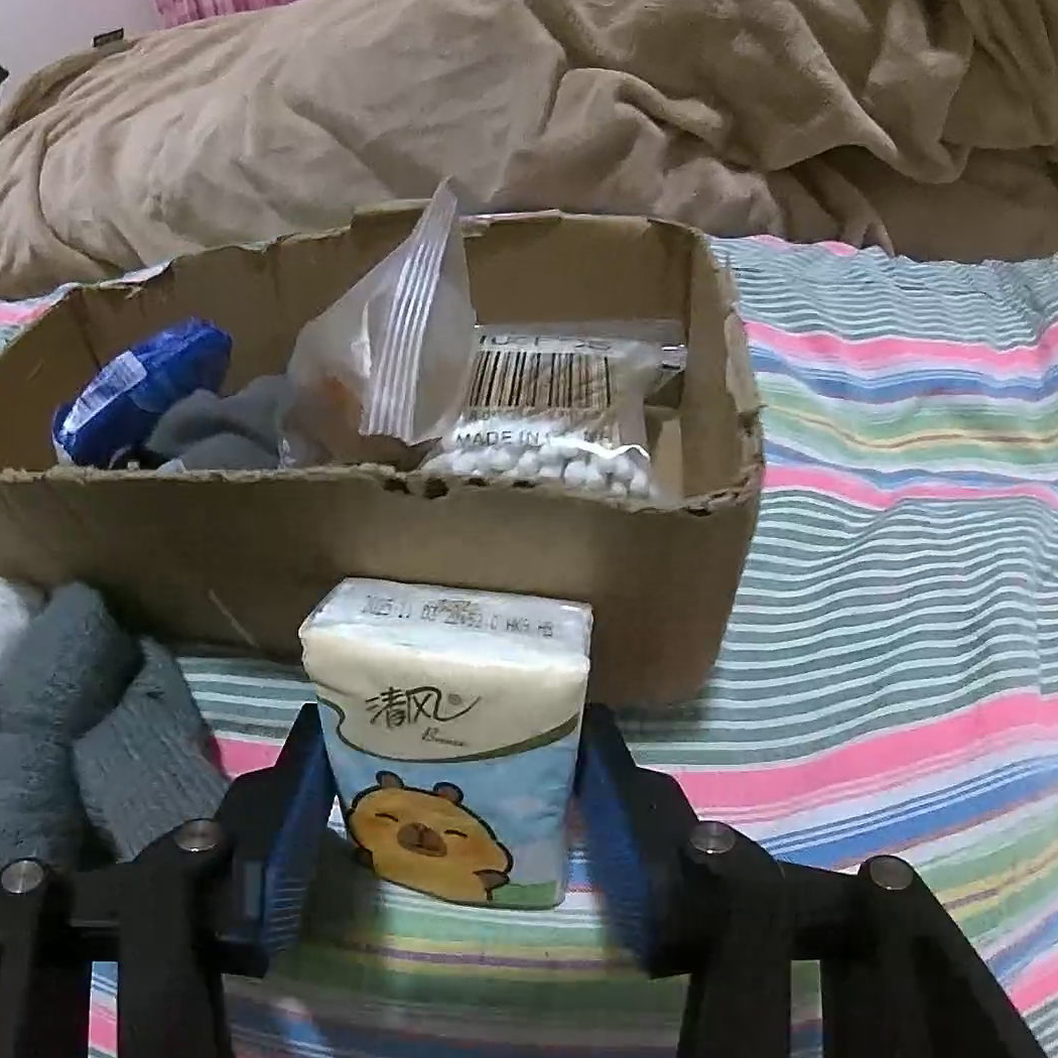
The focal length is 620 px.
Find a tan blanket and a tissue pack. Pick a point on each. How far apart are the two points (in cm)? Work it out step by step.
Tan blanket: pixel (564, 79), depth ≈ 24.3 cm
Tissue pack: pixel (453, 744), depth ≈ 9.7 cm
Offset in the image plane ≈ 27.7 cm
Depth offset = 24.3 - 9.7 = 14.6 cm
Total distance = sqrt(offset in the image plane^2 + depth offset^2) = sqrt(27.7^2 + 14.6^2) = 31.3 cm
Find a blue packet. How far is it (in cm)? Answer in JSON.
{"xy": [141, 391], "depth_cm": 17.1}
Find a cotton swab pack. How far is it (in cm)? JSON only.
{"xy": [554, 411], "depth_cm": 14.4}
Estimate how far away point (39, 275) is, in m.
0.40
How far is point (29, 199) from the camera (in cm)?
38.1
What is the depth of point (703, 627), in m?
0.11
